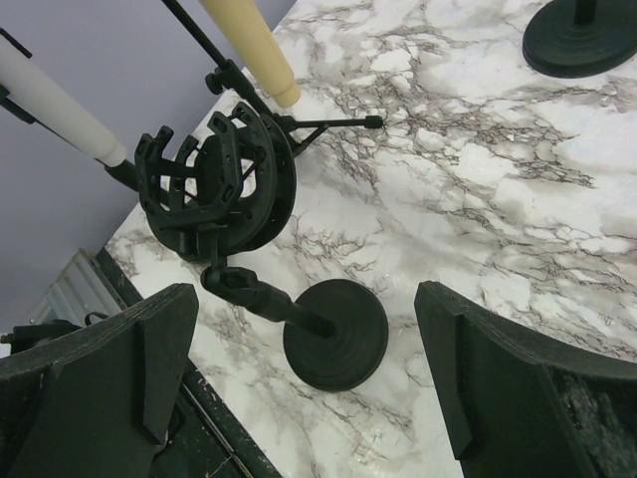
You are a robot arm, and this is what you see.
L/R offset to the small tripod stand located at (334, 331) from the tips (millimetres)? 20mm to the right
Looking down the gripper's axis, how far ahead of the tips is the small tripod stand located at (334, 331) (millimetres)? 95mm
